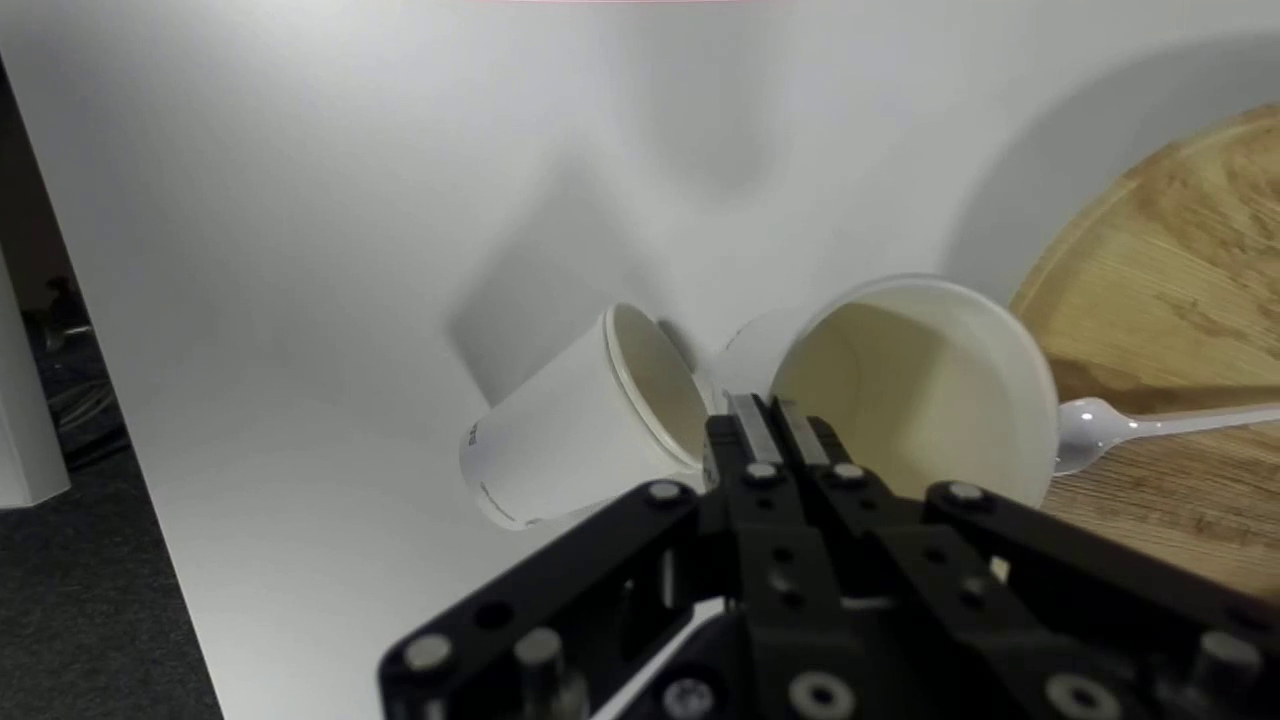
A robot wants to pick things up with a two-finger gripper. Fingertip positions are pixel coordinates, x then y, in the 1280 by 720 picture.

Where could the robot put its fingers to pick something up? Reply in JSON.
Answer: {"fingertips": [[516, 350], [614, 499]]}

